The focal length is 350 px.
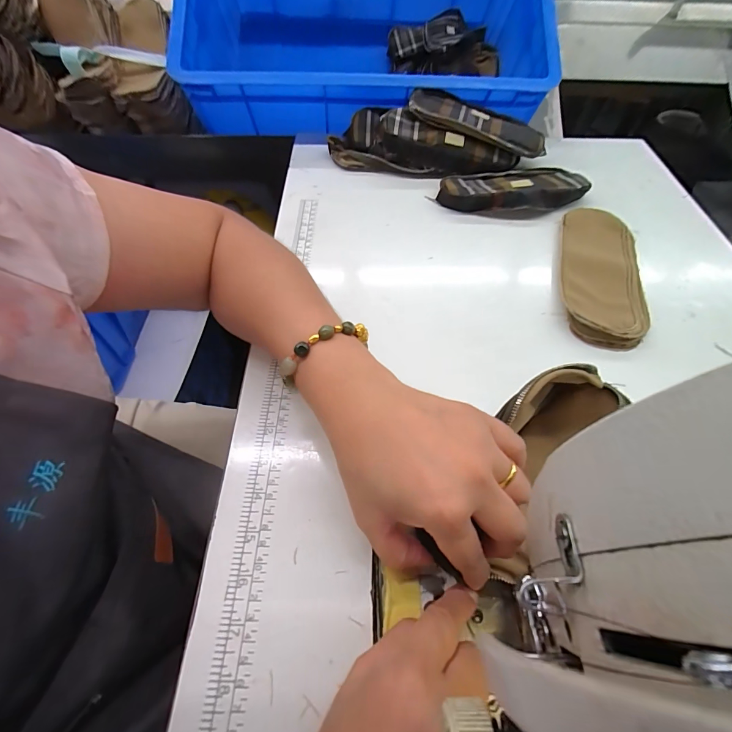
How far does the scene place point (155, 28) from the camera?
50.5 centimetres

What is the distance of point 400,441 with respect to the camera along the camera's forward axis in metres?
0.197

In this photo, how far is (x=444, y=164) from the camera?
17.99 inches

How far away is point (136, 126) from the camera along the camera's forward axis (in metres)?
0.505

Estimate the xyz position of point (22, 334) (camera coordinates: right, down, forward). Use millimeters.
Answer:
(-188, -18, 189)

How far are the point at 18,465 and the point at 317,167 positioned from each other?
1.487ft

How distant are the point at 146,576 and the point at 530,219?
0.554 meters

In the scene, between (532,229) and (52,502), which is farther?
(532,229)

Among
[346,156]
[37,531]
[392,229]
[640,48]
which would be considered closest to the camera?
[37,531]

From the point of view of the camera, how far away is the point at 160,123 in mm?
504

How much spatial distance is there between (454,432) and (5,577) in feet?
0.852

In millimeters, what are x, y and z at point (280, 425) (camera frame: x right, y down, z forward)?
(-69, 47, 285)

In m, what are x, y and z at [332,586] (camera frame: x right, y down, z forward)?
(-0.021, 0.141, 0.230)

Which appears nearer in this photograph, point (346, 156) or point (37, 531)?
point (37, 531)

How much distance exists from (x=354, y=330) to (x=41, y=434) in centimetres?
20.3

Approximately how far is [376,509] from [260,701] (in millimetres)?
123

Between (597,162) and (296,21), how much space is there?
0.624 m

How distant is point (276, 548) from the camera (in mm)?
240

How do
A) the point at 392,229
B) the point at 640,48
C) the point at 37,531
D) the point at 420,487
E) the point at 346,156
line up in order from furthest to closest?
the point at 640,48
the point at 346,156
the point at 392,229
the point at 37,531
the point at 420,487

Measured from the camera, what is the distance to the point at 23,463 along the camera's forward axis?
20.2 cm

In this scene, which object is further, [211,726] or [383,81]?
[383,81]

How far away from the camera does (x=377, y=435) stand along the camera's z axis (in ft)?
0.662

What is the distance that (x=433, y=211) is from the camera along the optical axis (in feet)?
1.418
